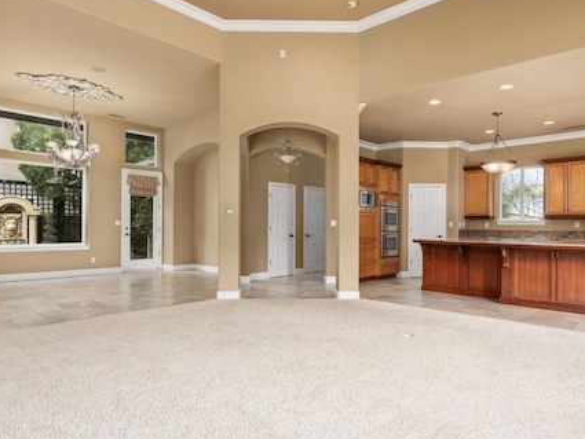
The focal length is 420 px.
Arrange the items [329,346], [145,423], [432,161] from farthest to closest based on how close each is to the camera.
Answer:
[432,161], [329,346], [145,423]

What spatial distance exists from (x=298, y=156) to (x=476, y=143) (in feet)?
13.7

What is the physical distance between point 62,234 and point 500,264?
847 centimetres

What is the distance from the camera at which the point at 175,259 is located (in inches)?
404

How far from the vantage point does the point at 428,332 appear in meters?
4.25

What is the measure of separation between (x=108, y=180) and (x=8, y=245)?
92.9 inches

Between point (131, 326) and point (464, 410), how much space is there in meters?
3.34

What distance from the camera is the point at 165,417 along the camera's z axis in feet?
7.40

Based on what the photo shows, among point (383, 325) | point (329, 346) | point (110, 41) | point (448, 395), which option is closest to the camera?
point (448, 395)

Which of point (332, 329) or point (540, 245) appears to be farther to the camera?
point (540, 245)

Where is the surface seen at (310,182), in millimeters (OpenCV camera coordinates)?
(430, -887, 10187)

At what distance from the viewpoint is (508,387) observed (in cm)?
275

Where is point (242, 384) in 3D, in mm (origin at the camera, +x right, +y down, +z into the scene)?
(-329, 1097, 2766)

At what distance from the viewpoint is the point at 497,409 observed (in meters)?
2.41

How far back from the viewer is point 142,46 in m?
5.67

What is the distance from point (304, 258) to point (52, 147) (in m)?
5.61

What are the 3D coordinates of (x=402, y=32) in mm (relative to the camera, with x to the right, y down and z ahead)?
(1499, -2544, 5819)

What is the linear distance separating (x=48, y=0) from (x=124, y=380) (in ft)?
13.3

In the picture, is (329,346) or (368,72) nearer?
(329,346)

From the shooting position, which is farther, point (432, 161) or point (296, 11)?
point (432, 161)

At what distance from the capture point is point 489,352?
354cm

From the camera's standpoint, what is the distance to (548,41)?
459 centimetres

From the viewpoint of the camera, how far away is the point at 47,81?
22.7ft
